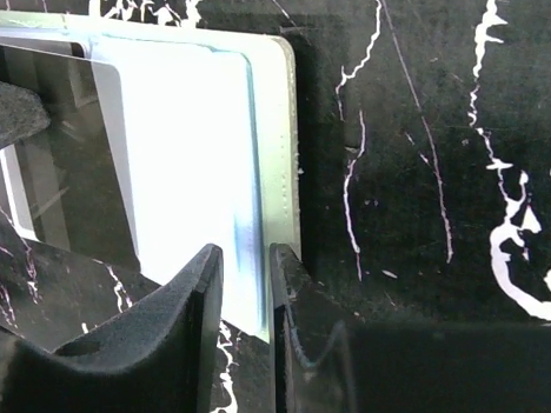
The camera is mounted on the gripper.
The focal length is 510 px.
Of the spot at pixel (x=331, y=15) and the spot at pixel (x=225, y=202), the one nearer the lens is the spot at pixel (x=331, y=15).
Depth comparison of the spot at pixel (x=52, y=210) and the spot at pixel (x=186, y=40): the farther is the spot at pixel (x=52, y=210).
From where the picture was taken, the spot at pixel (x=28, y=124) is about 17 cm away.
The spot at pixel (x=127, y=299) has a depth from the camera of 24 cm.
